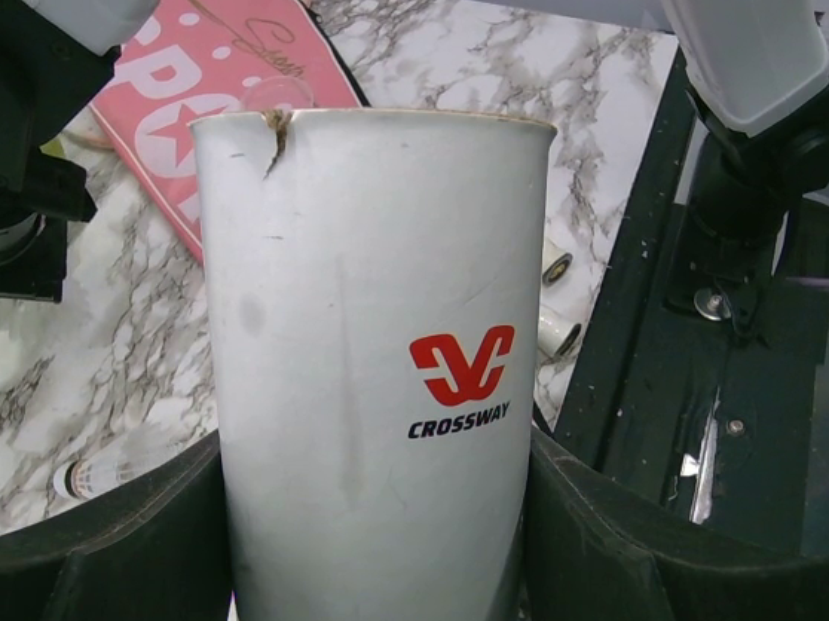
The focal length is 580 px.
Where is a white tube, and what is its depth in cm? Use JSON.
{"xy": [369, 228], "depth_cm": 8.1}
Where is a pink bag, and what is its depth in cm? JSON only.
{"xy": [204, 51], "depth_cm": 57.8}
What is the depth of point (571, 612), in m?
0.09
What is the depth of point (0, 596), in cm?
5.4
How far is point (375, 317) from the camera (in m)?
0.09
